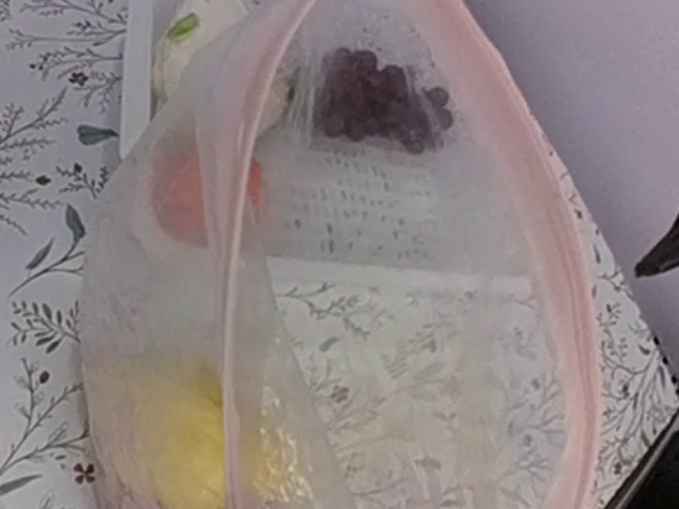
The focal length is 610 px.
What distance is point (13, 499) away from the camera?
30.3 centimetres

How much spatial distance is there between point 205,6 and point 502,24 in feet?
1.723

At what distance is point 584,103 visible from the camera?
0.739 m

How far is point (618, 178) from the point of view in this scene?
735 millimetres

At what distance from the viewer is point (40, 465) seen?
0.320 metres

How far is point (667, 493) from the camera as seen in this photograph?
558mm

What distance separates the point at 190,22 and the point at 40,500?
0.324 m

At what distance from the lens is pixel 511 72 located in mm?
801

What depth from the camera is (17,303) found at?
0.350 m

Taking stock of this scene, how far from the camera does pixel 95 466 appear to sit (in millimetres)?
337

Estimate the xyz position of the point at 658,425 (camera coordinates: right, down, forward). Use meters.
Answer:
(0.380, 0.199, 0.639)

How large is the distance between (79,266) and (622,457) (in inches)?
22.03

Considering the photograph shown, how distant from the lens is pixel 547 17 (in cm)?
73.3

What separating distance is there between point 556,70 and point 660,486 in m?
0.525

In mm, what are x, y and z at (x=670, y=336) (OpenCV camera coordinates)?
(459, 111, 758)

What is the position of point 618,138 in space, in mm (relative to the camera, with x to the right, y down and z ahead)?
(359, -145, 719)

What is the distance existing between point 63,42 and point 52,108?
69mm

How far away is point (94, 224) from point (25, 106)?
0.110 meters
